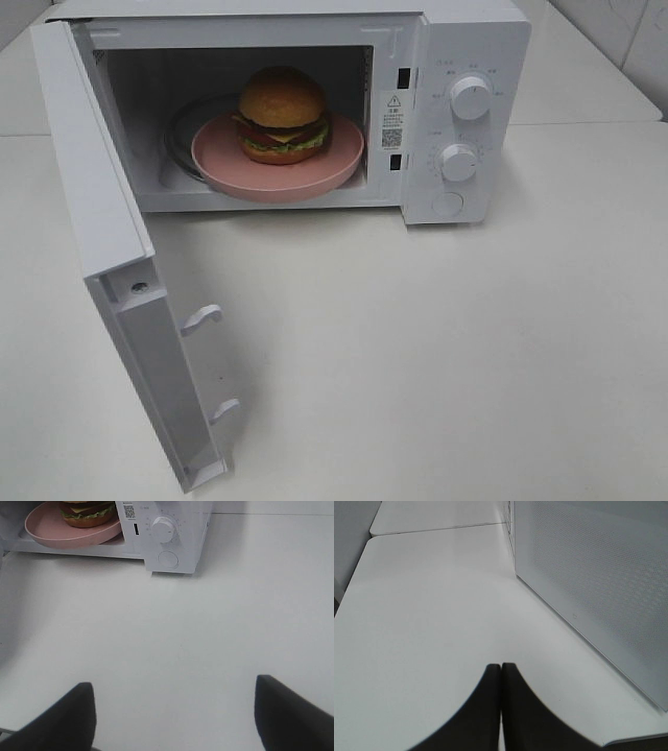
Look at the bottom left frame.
**Question:** How far does the camera sit from the plate at pixel x=45, y=527 (mm)?
**Answer:** 605 mm

**Question:** How far does the camera sit from the point at x=206, y=712 (mm)?
**Answer:** 377 mm

**Question:** How far does the camera sit from the burger at pixel x=86, y=506 (mm)?
**Answer:** 532 mm

**Question:** How far does the camera sit from the point at x=225, y=680 (mm)?
**Answer:** 404 mm

**Question:** How far does the camera sit from the point at x=101, y=742 (mm)?
**Answer:** 367 mm

**Question:** How far does the camera sit from the point at x=147, y=638 (mm)?
**Answer:** 467 mm

**Question:** What's the length of the vector from the burger at pixel x=86, y=506 to the point at x=7, y=551 (mm)?
**Answer:** 225 mm

